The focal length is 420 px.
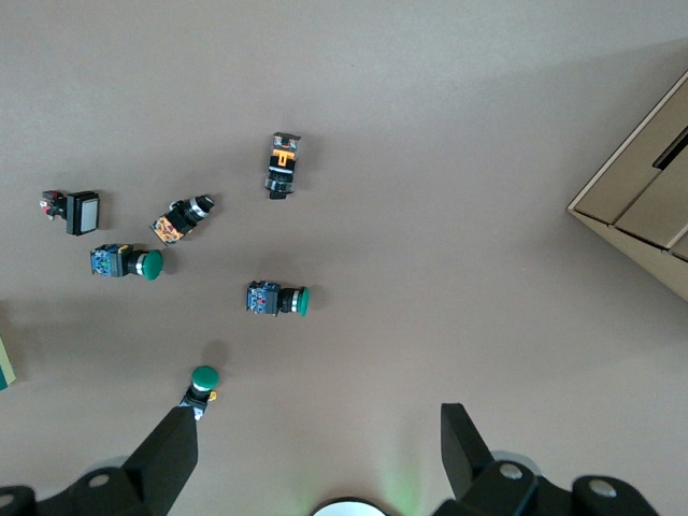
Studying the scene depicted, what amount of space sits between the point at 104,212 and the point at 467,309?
49.2 cm

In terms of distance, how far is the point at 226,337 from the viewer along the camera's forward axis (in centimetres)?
58.6

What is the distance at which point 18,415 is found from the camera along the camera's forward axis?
2.084 ft

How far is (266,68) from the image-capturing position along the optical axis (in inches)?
18.36

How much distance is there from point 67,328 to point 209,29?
0.446 metres

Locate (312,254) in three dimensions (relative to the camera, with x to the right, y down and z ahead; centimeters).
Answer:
(-4.5, -0.7, 54.4)

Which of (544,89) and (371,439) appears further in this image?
(371,439)

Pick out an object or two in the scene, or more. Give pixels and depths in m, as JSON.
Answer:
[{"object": "green push-buttons", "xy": [277, 300], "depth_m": 0.541}]

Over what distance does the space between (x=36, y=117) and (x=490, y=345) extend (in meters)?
0.649

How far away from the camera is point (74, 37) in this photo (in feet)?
1.494

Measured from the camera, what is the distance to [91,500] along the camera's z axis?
0.095 m

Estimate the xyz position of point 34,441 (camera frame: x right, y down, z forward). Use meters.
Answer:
(-0.494, 0.288, 0.653)

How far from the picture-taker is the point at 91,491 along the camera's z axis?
9.9 centimetres

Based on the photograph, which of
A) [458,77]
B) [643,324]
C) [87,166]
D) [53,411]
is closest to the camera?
[458,77]

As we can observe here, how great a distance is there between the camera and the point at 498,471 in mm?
104

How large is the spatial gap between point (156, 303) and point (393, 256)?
330mm

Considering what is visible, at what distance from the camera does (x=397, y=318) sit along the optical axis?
1.895 ft
